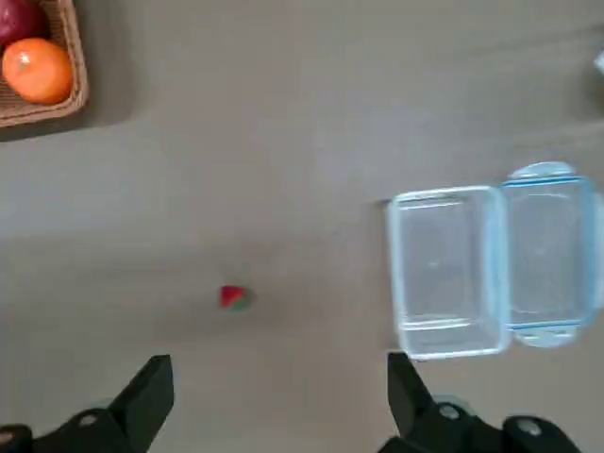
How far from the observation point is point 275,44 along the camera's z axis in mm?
463

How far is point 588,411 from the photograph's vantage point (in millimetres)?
485

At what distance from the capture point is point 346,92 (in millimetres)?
464

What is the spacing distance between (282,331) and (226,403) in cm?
12.9

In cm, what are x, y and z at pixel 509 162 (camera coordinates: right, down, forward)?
(26.3, -8.4, 46.4)

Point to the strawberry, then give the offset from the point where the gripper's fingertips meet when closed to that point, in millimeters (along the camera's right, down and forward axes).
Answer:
(234, 298), offset (-82, 39, 329)

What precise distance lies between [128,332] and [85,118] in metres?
0.293

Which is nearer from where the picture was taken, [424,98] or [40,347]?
[424,98]

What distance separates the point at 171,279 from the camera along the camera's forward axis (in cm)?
49.2

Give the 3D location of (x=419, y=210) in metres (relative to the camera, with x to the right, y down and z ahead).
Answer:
(0.151, -0.022, 0.473)

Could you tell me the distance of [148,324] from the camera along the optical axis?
1.632ft

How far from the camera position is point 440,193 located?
1.541 feet

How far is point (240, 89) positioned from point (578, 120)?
43.0cm

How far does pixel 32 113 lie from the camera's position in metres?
0.442

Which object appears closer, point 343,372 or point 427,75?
point 427,75

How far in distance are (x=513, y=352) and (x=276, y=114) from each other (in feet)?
1.454

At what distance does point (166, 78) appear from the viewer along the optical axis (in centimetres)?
47.1

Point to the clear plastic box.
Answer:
[444,272]

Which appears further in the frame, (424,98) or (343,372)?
(343,372)
